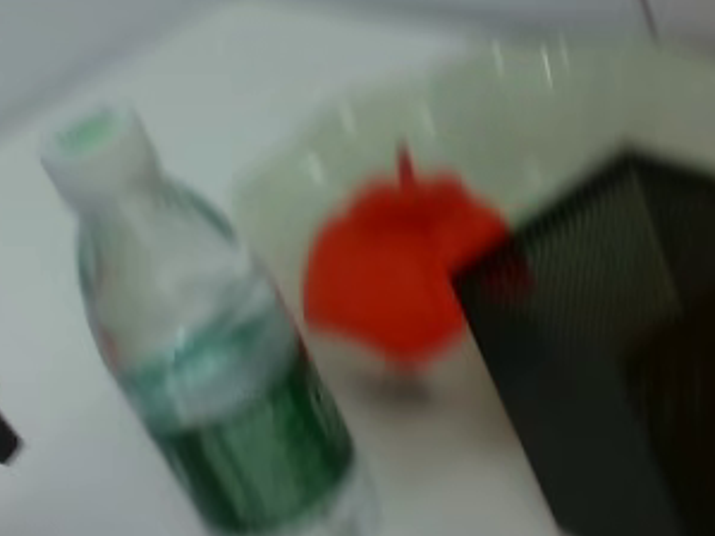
Relative to the camera, the spot at column 364, row 297 sits at a depth of fifty-three centimetres.
Comparing the spot at column 280, row 482 with the spot at column 524, row 168, the object at greater depth is the spot at column 524, row 168.
The distance from the spot at column 280, row 482 to the spot at column 94, row 120 is thirteen centimetres.
The spot at column 364, row 297 lies at a distance from the spot at column 524, row 168 of about fourteen centimetres.
The spot at column 185, row 235 lies at roughly forty-three centimetres from the camera.
The distance between the lens and the spot at column 94, row 120 is forty-two centimetres.
From the look of it, the spot at column 405, row 285 is fifty-three centimetres from the camera.
